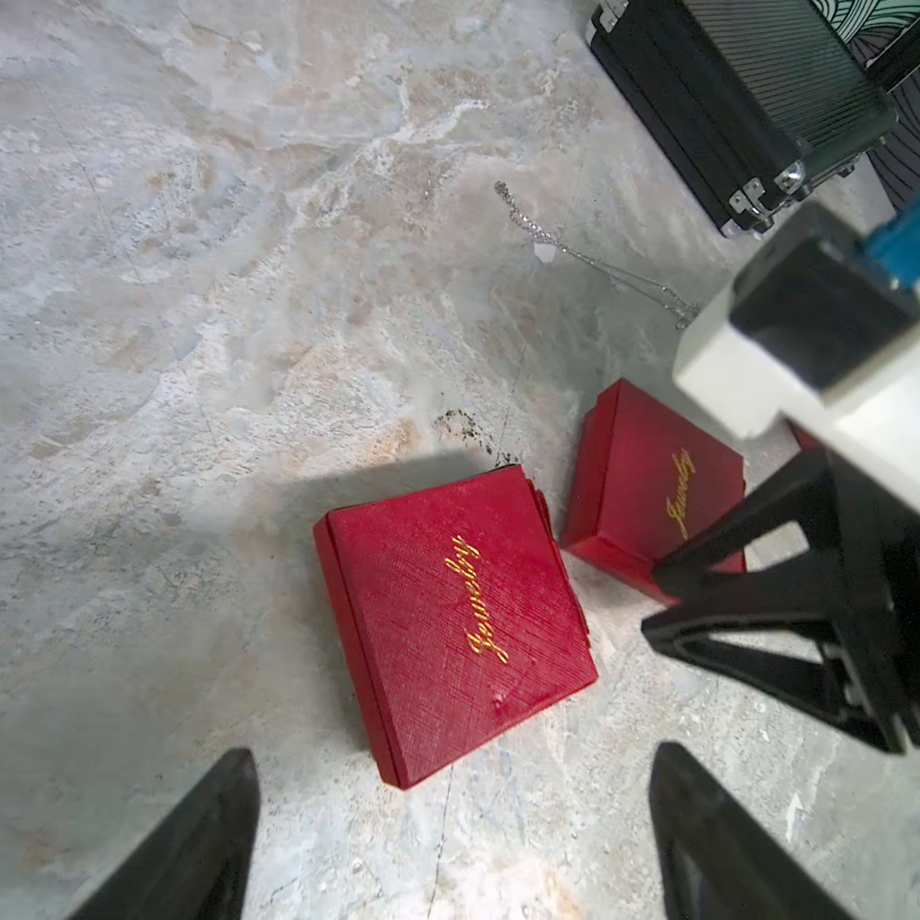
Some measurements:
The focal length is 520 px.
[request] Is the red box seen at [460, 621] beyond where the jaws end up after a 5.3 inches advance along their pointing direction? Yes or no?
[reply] No
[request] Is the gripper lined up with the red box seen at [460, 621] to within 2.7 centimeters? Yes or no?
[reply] No
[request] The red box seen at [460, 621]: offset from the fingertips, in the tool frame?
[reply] Right: 0.1 inches, down: 1.5 inches, forward: 3.0 inches
